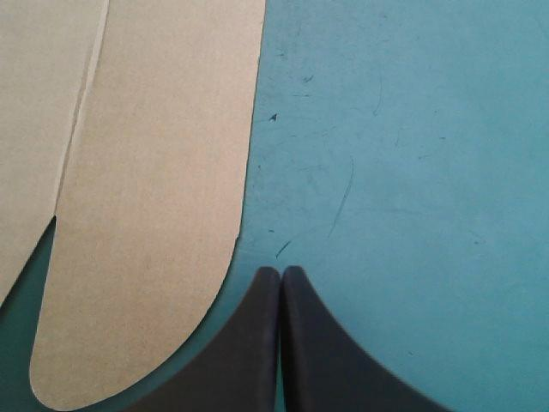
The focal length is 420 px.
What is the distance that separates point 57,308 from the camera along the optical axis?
22.1cm

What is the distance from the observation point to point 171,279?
0.23 metres

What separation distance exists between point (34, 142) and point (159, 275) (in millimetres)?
104

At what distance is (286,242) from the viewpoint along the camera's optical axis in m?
0.23

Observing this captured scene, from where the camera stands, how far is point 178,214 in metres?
0.24

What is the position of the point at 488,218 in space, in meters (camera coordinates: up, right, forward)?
(-0.019, 0.124, 0.246)

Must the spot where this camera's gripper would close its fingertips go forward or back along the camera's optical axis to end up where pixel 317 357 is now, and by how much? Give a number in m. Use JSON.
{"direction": "back", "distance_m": 0.047}

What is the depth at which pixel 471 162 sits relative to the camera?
254mm

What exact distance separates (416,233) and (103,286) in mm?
174

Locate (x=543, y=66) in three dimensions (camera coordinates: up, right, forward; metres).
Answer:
(0.076, 0.172, 0.272)

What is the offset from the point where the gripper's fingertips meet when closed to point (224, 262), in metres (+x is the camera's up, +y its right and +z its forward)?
(-0.009, -0.028, 0.109)

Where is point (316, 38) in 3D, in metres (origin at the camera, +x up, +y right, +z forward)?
(0.093, 0.027, 0.269)

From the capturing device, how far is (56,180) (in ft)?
0.78

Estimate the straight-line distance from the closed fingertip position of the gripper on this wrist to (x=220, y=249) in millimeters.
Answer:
114

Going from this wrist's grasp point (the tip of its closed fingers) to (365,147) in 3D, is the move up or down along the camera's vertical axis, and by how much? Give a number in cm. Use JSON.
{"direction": "up", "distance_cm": 5.5}

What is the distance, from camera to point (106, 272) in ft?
0.74

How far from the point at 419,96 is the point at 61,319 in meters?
0.24

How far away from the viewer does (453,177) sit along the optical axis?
0.825 ft

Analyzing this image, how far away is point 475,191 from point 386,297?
0.271 feet

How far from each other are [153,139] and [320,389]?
20.5 centimetres

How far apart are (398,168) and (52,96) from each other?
0.678 feet

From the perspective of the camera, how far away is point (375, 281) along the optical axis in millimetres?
234
